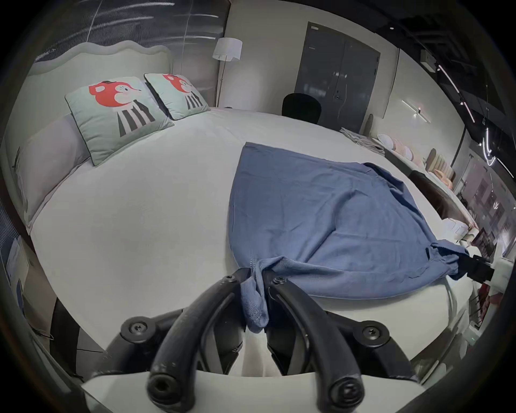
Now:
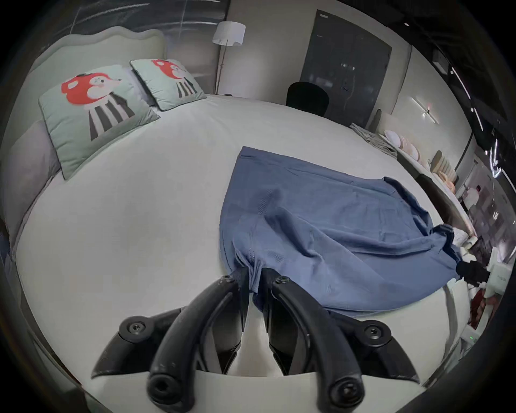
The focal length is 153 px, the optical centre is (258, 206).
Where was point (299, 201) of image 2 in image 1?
[286, 172]
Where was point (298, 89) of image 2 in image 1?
[292, 100]
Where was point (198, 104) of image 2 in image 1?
[204, 115]
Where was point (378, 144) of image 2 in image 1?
[365, 143]
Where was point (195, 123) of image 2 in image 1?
[206, 128]
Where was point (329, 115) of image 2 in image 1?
[322, 122]
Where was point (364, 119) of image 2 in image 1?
[357, 125]
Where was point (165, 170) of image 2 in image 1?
[189, 156]
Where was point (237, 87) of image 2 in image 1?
[236, 100]
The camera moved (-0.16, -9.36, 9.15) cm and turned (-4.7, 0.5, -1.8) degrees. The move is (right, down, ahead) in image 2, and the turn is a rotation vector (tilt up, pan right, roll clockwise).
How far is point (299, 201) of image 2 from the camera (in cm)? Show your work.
Match in image 1: (286, 172)
Lens distortion: small
With the camera's turn undone = (286, 172) rotated by (4.7, -0.5, 1.8) degrees = (286, 160)
Shift in y = 160 - 201 = -41 px
Pixels from centre = 160 - 206 = -46 px
Depth = (focal length * move down - pixels from centre * move ahead) / shift = (153 * (-9.36) - (-46) * 9.15) / (-41) = (-1432.08 - (-420.9)) / (-41) = -1011.18 / (-41) = 24.7 cm
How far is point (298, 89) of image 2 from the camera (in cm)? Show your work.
Match in image 1: (292, 100)
Lens distortion: too large to triangulate
Depth ≈ 136.4 cm
